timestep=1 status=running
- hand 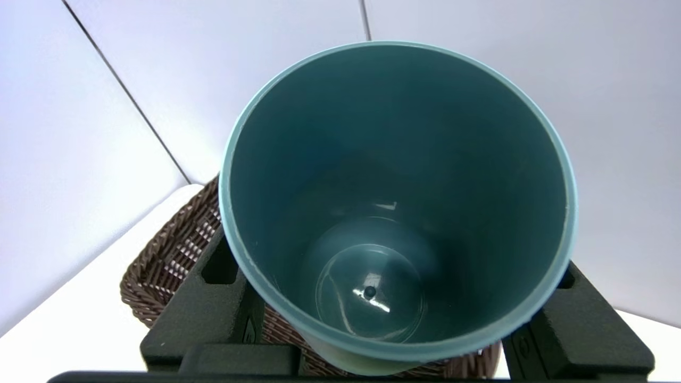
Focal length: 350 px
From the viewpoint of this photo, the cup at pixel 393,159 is 0.13 meters away.
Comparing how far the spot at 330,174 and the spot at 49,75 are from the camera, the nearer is the spot at 330,174.
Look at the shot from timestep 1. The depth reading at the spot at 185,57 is 0.36 meters.
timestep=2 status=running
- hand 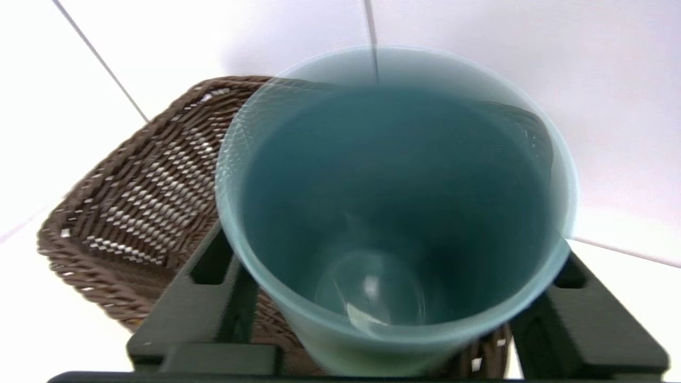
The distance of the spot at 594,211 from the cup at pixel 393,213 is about 0.17 meters.
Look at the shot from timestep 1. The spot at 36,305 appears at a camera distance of 0.45 meters.
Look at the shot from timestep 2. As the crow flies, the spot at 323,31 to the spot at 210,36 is 0.13 meters.
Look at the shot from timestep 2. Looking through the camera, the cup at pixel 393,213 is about 0.15 meters away.
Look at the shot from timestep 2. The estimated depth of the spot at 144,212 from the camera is 0.29 meters.
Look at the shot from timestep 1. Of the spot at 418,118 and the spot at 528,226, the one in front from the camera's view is the spot at 528,226.
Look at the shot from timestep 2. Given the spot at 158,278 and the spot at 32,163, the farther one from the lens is the spot at 32,163.
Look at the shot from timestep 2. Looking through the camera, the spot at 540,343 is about 0.07 meters away.
